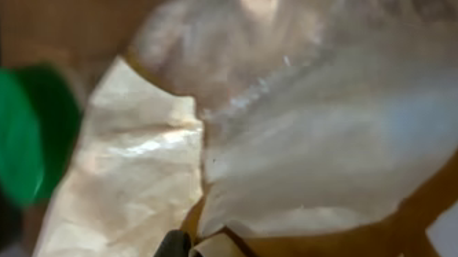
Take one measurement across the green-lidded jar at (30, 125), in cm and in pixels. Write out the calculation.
True size ≈ 6.4 cm
Opposite edges: (30, 66), (30, 205)
Size in the image = 205 − 66 = 139 px
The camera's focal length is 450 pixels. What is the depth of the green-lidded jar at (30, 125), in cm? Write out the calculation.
Distance from the camera = focal length × true size ÷ size in the image = 450 × 6.4 ÷ 139 = 20.7 cm
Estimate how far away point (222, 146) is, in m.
0.199
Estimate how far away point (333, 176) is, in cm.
17.5
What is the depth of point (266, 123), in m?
0.189
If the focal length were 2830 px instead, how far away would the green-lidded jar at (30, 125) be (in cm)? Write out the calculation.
Distance from the camera = focal length × true size ÷ size in the image = 2830 × 6.4 ÷ 139 = 130.3 cm
